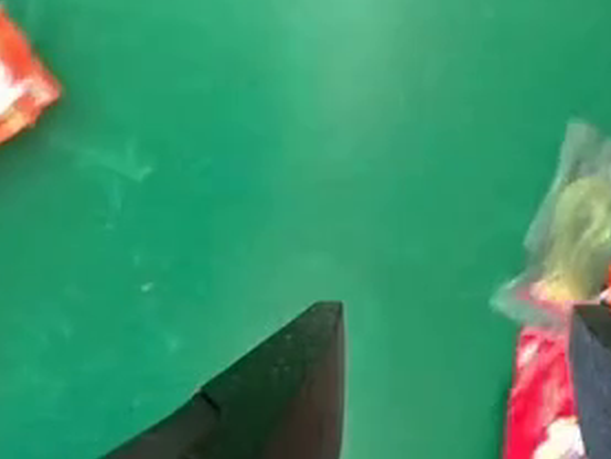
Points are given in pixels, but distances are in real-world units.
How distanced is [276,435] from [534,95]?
0.680ft

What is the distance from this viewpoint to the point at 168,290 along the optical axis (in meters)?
0.249

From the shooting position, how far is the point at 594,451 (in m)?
0.092

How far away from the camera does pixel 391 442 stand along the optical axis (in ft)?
0.880

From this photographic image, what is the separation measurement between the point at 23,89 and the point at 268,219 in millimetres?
84

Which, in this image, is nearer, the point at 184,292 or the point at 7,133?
the point at 7,133

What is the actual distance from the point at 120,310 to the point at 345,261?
7.7cm

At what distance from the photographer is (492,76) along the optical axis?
243 mm

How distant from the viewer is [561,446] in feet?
0.848

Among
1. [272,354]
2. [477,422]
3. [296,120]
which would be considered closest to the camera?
[272,354]

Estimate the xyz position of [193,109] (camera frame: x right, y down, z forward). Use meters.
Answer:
(-0.036, -0.039, 0.238)

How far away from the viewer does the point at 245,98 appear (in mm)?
238

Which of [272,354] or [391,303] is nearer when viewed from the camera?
[272,354]

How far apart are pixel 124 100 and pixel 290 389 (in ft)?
0.582

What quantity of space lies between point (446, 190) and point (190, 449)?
197 mm

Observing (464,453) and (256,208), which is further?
(464,453)

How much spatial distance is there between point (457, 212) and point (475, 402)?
0.074m

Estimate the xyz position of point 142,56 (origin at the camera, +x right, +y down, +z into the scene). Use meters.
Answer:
(-0.051, -0.055, 0.233)

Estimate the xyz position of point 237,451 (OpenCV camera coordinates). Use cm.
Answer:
(-0.6, 2.0, 6.5)

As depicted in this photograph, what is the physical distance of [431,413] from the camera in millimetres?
268

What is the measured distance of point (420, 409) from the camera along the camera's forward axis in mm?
267

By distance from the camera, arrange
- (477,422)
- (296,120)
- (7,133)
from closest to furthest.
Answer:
1. (7,133)
2. (296,120)
3. (477,422)

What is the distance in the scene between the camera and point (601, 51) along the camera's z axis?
0.245 meters
